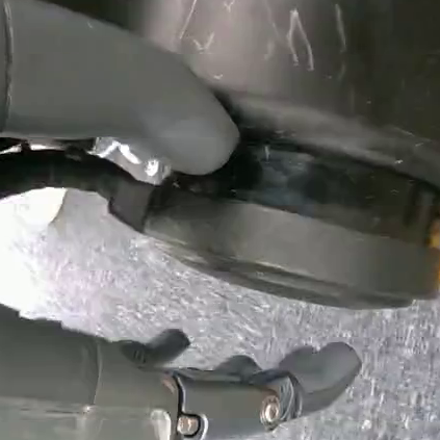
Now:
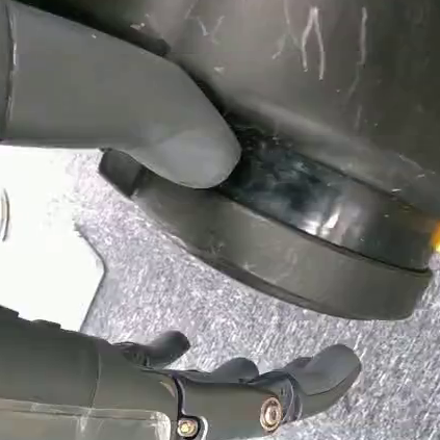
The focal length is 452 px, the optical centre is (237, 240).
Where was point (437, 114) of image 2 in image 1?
[419, 87]
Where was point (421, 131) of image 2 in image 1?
[409, 104]
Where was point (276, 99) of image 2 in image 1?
[274, 94]
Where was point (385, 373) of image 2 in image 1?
[408, 415]
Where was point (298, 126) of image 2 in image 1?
[298, 116]
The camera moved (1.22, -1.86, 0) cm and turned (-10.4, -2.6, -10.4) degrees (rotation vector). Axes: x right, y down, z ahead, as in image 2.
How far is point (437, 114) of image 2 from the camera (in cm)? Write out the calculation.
Match in image 1: (419, 87)
Lens distortion: small
Without the rotation = (419, 87) rotated by (10.4, 2.6, 10.4) degrees = (494, 27)
Disparity in y = 27 - 114 = -87 px
Pixels from centre = 27 - 240 = -213 px
Depth = (focal length * move down - pixels from centre * move ahead) / disparity = (452 * (-1.86) - (-213) * 0) / (-87) = (-840.72 - 0) / (-87) = -840.72 / (-87) = 9.7 cm
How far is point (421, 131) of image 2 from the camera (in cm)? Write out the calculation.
Match in image 1: (409, 104)
Lens distortion: small
Without the rotation = (409, 104) rotated by (10.4, 2.6, 10.4) degrees = (478, 44)
Disparity in y = 44 - 131 = -87 px
Pixels from centre = 44 - 240 = -196 px
Depth = (focal length * move down - pixels from centre * move ahead) / disparity = (452 * (-1.86) - (-196) * 0) / (-87) = (-840.72 - 0) / (-87) = -840.72 / (-87) = 9.7 cm
